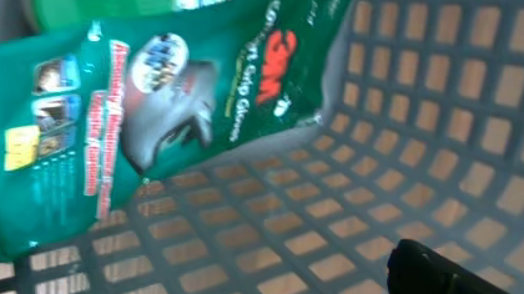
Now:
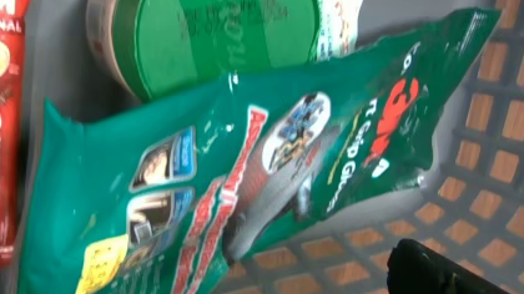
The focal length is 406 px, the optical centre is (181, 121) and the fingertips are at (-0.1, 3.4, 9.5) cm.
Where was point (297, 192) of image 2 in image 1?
[192, 119]
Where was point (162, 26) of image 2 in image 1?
out of view
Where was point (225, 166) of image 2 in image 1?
[102, 82]
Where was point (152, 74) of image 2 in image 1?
[51, 24]
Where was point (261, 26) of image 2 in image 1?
out of view
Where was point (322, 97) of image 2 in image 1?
[175, 37]
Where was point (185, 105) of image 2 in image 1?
[63, 37]
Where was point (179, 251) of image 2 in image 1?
[84, 148]
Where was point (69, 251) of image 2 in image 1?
out of view
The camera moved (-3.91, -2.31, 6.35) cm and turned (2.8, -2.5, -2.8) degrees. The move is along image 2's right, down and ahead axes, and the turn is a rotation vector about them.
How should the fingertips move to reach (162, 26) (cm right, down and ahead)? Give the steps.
In image 1: out of view, so can't triangulate
Depth by eye: about 11.9 cm
Right of the camera = (x - centre x) * depth / focal length = (162 - 181) * 11.9 / 406 = -0.6 cm
Down from the camera = (y - centre y) * depth / focal length = (26 - 121) * 11.9 / 406 = -2.8 cm
Offset = (right, down, depth) - fingertips = (-0.6, -2.8, 11.9) - (-0.1, 3.4, 9.5) = (-0.5, -6.2, 2.4) cm
If I closed now, would that point be between the fingertips? no
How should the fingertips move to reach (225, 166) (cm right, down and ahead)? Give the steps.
In image 1: (102, 82)
Lens distortion: small
Corrected for the turn = (102, 82) rotated by (-2.8, 2.5, 2.8) degrees = (122, 99)
Disparity in x = 122 - 225 = -103 px
Pixels from centre = 122 - 181 = -59 px
Depth = (focal length * move right - pixels from centre * move ahead) / disparity = (406 * (-3.91) - (-59) * 6.35) / (-103) = (-1587.46 - (-374.65)) / (-103) = -1212.81 / (-103) = 11.8 cm
Right of the camera = (x - centre x) * depth / focal length = (225 - 181) * 11.8 / 406 = 1.3 cm
Down from the camera = (y - centre y) * depth / focal length = (166 - 121) * 11.8 / 406 = 1.3 cm
Offset = (right, down, depth) - fingertips = (1.3, 1.3, 11.8) - (-0.1, 3.4, 9.5) = (1.4, -2.1, 2.3) cm
If I closed now, would that point be between the fingertips? no
